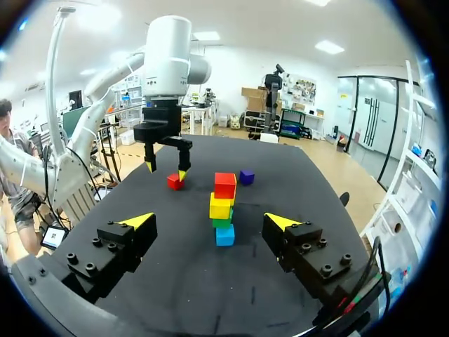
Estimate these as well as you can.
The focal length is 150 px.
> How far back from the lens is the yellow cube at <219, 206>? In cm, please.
Its depth is about 21.1cm.
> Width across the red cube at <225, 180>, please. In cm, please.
3.0cm
